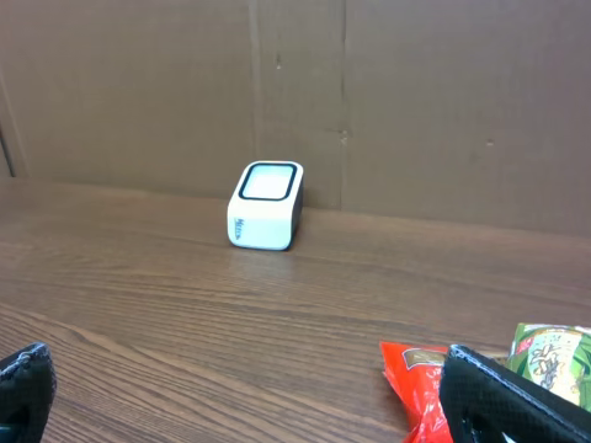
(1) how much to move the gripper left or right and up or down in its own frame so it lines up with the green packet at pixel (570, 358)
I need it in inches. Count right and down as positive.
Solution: [+7.0, +3.4]
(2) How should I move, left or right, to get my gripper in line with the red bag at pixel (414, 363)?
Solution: right
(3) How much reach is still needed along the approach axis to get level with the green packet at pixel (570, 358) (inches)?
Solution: 3.7
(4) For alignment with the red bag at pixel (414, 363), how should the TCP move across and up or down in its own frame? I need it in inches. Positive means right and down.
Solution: [+4.8, +5.6]
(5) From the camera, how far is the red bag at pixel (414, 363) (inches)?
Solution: 11.3
